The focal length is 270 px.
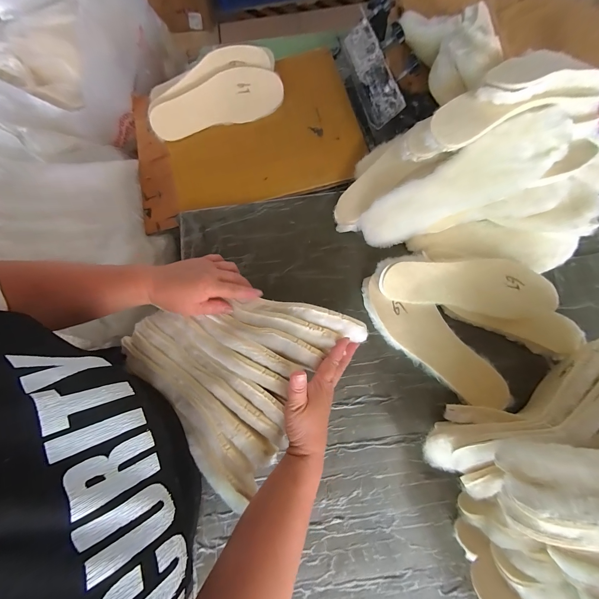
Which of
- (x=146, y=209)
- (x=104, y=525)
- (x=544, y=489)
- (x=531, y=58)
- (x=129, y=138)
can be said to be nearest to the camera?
(x=104, y=525)

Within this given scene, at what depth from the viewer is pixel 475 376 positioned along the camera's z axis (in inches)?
17.01

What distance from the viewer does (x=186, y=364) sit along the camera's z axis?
397 mm

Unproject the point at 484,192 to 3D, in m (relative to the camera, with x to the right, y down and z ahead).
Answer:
(0.257, -0.149, 0.378)

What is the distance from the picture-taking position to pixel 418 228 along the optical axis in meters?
0.421

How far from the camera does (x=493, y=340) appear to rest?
1.526 ft

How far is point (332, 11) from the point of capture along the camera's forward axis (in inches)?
65.26

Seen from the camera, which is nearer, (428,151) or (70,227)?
(428,151)

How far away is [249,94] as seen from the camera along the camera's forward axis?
57.6 cm

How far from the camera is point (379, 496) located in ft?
1.384

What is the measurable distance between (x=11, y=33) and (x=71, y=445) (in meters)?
0.796

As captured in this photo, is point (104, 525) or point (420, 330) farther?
point (420, 330)

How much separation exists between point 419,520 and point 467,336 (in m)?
0.297

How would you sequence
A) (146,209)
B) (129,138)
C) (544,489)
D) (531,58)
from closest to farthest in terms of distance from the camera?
(544,489), (531,58), (146,209), (129,138)

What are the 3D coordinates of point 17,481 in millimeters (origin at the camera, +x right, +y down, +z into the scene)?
(-163, 105, 157)

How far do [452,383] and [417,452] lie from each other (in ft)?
0.406

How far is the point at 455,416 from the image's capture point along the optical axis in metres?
0.401

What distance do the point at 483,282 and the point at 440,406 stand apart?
211 millimetres

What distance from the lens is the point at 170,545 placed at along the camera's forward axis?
0.207 m

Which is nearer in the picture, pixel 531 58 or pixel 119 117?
pixel 531 58

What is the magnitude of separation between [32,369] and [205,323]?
0.219 meters

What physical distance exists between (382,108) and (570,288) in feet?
1.549

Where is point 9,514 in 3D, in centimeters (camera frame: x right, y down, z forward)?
(-15.9, 11.8, 15.0)
